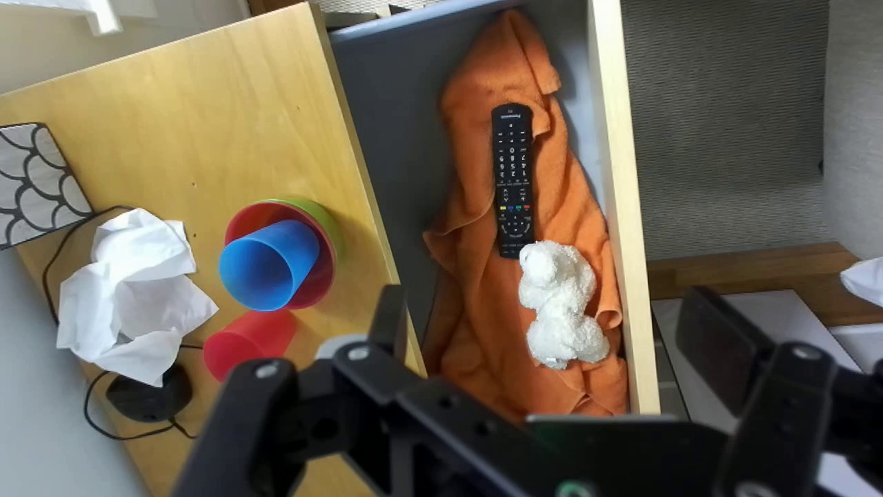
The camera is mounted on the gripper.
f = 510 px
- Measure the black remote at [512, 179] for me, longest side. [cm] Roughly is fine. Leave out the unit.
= 21
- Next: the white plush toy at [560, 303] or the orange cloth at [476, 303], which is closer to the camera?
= white plush toy
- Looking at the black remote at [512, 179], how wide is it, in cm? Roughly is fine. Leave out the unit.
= 5
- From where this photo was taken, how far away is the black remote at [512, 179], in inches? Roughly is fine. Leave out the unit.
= 27
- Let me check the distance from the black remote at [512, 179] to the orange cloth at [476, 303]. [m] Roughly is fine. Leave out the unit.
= 0.20
